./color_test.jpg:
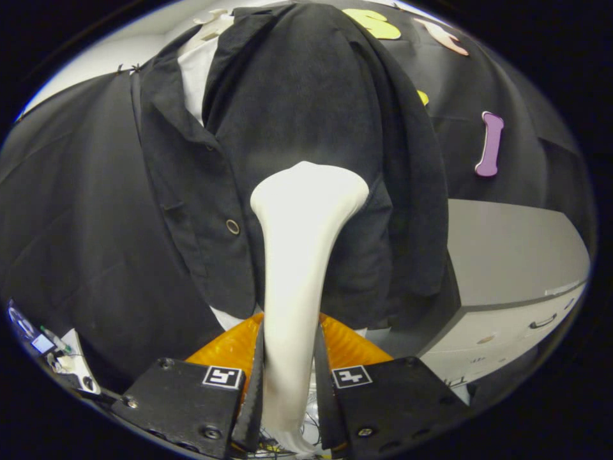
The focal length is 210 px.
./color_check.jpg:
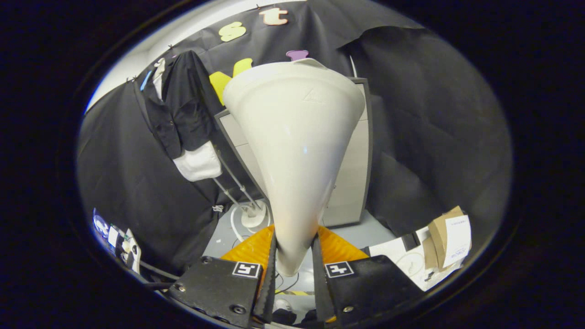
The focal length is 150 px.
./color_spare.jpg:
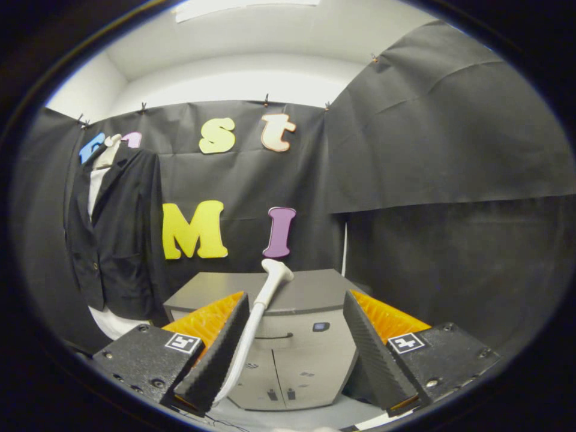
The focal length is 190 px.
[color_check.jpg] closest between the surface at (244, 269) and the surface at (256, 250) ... the surface at (244, 269)
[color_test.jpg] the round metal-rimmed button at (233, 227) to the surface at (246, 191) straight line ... 0.054 m
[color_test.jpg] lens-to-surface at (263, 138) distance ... 0.190 m
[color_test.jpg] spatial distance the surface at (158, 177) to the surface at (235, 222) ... 0.163 m
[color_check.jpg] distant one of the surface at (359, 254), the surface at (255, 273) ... the surface at (359, 254)
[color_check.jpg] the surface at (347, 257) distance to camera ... 0.076 m
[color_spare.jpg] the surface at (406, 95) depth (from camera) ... 0.369 m
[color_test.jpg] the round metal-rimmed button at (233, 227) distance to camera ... 0.236 m
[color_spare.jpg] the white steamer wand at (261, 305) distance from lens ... 0.386 m
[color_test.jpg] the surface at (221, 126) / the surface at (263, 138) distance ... 0.055 m
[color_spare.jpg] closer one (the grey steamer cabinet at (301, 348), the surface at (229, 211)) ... the grey steamer cabinet at (301, 348)
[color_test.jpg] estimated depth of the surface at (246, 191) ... 0.217 m
